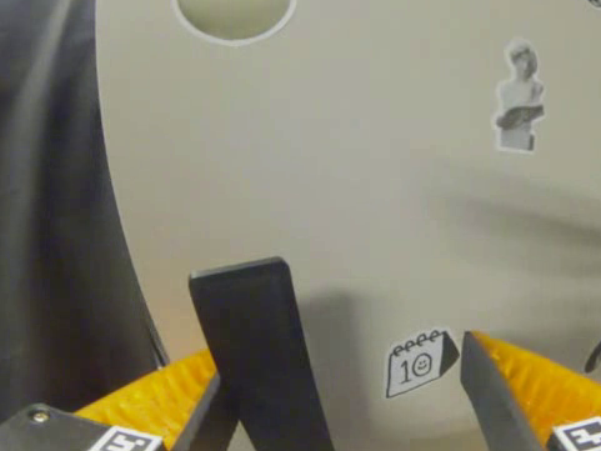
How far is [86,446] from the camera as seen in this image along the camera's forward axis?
0.230 feet

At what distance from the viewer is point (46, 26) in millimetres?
540

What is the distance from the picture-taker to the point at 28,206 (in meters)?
0.529

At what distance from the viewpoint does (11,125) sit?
51.9cm

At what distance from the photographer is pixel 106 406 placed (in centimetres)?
9.4

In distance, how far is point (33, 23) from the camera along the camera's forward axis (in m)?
0.522

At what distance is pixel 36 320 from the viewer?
506 millimetres
